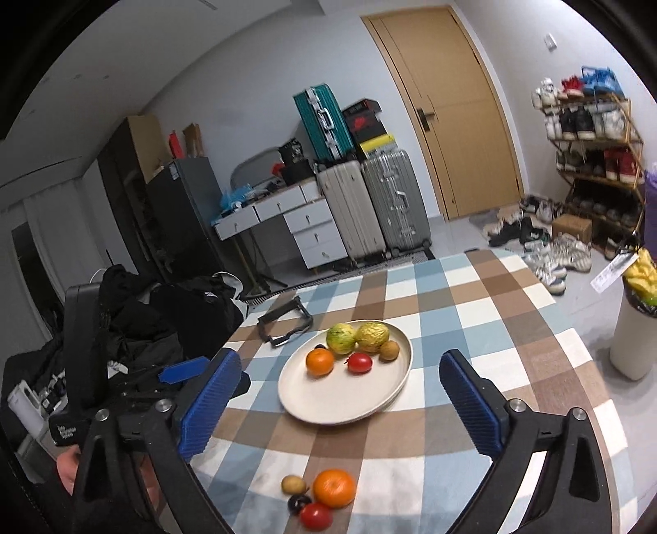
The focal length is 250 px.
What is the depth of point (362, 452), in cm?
26.5
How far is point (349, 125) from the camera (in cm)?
186.5
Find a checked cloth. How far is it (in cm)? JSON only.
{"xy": [411, 456], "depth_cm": 23.6}
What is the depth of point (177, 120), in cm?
233.2
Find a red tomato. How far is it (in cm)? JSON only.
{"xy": [359, 362], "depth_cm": 38.3}
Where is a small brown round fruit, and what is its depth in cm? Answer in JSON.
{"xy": [389, 351], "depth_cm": 38.4}
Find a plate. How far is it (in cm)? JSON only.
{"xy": [341, 397], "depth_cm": 36.0}
